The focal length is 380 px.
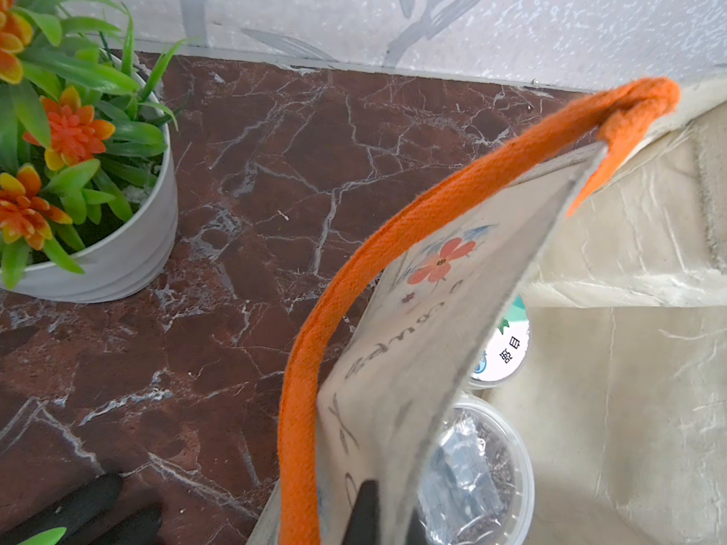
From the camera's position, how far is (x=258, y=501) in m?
0.27

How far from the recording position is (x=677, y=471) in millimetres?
214

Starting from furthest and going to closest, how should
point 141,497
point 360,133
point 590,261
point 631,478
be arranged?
point 360,133 > point 141,497 > point 631,478 > point 590,261

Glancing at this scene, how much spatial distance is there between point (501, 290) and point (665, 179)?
126 mm

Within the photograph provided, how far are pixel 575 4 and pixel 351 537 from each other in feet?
1.77

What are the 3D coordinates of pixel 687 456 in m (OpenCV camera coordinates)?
(0.190, 0.100, 0.210)

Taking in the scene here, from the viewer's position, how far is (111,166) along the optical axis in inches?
8.11

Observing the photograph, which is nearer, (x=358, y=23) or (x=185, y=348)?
(x=185, y=348)

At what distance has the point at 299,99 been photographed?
389 mm

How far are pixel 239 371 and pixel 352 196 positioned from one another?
0.585ft

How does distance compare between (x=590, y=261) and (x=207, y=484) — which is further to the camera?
(x=207, y=484)

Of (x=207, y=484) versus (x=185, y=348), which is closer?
(x=207, y=484)

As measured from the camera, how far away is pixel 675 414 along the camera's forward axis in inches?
8.58

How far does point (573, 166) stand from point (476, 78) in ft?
1.43

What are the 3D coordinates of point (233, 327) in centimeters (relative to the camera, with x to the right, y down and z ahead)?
(-10.1, 4.0, 30.5)

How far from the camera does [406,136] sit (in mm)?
410

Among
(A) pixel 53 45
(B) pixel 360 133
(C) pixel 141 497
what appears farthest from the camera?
(B) pixel 360 133

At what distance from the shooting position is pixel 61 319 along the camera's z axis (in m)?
0.28

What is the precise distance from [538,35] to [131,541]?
588 millimetres

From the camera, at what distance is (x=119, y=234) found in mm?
195

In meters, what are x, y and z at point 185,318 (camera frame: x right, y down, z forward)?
(-0.134, 0.033, 0.299)

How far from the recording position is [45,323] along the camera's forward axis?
277mm

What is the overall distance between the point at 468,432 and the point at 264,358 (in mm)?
181
